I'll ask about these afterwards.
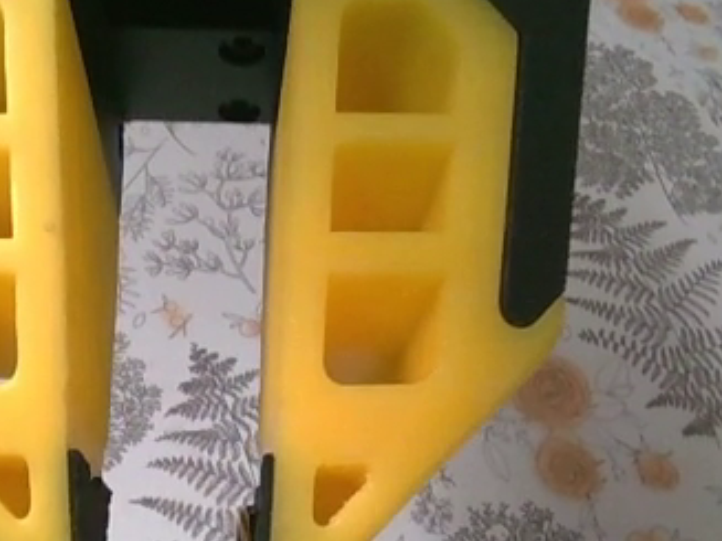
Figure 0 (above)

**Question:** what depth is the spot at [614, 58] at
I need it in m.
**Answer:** 0.590m.

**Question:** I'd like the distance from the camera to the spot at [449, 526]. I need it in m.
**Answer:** 0.349m.

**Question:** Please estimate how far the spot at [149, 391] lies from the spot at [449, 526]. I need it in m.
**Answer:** 0.139m.

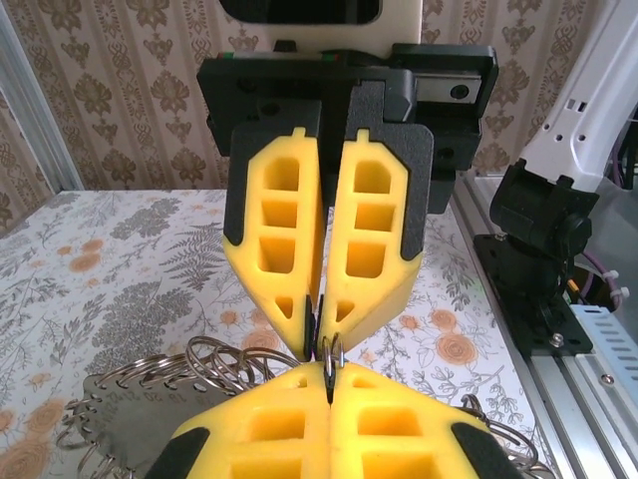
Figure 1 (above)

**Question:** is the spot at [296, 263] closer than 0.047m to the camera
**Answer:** No.

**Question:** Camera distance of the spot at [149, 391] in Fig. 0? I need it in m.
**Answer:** 0.367m.

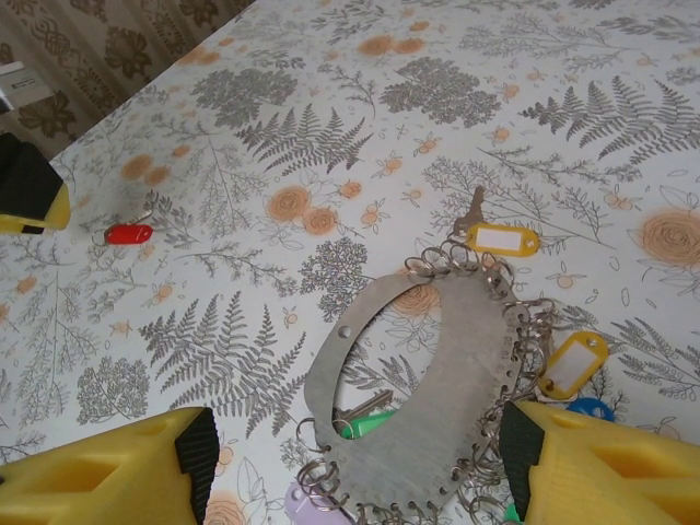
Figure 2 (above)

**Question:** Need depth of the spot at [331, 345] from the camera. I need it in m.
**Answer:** 0.289m.

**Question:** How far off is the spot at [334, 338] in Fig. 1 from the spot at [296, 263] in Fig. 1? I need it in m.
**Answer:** 0.023m.

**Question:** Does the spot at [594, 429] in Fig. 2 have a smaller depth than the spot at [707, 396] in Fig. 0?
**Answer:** Yes.

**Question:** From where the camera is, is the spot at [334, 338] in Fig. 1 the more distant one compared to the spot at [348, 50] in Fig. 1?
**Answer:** No.

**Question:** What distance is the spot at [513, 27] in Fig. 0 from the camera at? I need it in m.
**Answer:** 0.083m.

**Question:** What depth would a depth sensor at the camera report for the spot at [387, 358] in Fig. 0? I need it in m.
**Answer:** 0.094m.

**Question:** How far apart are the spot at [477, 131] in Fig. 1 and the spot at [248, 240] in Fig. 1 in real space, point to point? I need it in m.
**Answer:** 0.091m.

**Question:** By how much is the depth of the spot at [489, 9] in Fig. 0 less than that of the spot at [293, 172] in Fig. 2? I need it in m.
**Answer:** 0.321m.

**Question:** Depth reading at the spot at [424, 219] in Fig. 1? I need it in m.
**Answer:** 0.107m.

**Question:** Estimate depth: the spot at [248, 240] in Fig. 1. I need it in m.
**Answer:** 0.111m.

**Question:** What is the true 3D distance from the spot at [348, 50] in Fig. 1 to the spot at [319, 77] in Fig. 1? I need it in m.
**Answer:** 0.018m.

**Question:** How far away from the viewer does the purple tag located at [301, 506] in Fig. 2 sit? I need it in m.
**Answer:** 0.242m.

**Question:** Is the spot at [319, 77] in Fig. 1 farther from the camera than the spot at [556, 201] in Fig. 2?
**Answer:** No.

